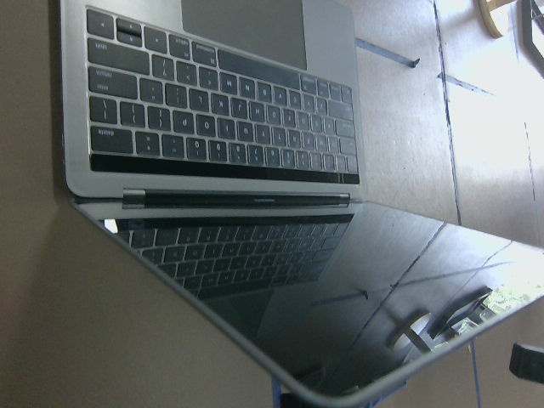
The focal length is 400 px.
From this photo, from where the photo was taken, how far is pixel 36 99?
0.233 metres

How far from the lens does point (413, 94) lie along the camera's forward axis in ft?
1.793

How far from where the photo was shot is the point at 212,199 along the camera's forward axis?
300 mm

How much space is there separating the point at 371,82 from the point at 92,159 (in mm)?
350

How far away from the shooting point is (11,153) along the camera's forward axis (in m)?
0.223

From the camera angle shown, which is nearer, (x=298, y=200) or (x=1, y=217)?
(x=1, y=217)

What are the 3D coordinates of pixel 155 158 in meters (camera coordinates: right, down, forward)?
(-0.080, -0.033, 0.273)

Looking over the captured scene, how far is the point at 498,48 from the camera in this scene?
0.812m

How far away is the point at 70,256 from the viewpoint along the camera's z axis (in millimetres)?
239

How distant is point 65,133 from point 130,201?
5.5 cm

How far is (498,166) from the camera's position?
2.457 ft

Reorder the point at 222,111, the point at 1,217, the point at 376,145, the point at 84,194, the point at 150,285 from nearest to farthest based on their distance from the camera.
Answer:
the point at 1,217
the point at 84,194
the point at 150,285
the point at 222,111
the point at 376,145

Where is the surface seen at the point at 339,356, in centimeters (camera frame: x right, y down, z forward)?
(2.3, 5.1, 13.3)

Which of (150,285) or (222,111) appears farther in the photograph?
(222,111)

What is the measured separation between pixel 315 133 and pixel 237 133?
0.324ft

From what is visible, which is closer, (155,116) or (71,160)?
(71,160)

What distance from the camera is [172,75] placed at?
0.942ft

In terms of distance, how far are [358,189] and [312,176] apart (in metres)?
0.074

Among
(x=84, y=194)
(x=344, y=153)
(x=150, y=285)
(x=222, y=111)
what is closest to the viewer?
(x=84, y=194)

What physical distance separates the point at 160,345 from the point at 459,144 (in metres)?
0.558

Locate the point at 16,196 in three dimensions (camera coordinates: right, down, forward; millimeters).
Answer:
(-144, -5, 223)

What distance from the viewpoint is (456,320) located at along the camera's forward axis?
186mm

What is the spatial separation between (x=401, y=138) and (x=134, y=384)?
417 millimetres
